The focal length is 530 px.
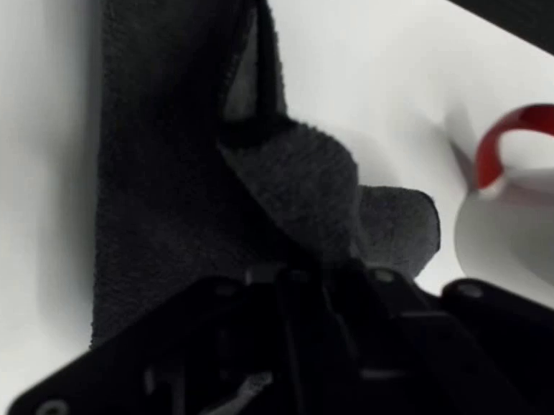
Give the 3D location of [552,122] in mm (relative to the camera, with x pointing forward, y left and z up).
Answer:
(229, -110, 35)

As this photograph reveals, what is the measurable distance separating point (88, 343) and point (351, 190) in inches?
5.60

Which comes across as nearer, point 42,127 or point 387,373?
point 387,373

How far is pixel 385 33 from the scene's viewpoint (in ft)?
0.896

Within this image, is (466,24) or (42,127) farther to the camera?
(466,24)

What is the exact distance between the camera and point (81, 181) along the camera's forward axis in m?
0.219

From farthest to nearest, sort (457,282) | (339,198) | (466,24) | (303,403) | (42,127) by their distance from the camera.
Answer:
1. (466,24)
2. (42,127)
3. (339,198)
4. (457,282)
5. (303,403)

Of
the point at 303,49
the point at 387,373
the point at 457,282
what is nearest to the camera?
the point at 387,373

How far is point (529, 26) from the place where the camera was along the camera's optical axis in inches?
49.40

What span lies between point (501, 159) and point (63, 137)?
232mm

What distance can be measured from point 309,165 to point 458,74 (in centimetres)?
17.4

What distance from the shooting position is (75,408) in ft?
0.270

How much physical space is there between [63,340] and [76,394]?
0.502 ft

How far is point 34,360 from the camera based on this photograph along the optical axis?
21.9cm

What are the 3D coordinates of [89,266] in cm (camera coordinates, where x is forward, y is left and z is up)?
(22.4, 8.3, -2.6)

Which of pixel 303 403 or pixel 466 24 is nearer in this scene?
pixel 303 403

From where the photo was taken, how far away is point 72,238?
0.722ft

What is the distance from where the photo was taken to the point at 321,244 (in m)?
0.155

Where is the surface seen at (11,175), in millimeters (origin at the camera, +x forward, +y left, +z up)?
(207, 110, 13)

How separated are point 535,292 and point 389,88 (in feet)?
0.393

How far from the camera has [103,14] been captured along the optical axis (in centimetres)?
20.2

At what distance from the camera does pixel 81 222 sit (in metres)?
0.221

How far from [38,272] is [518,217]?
22.5 centimetres
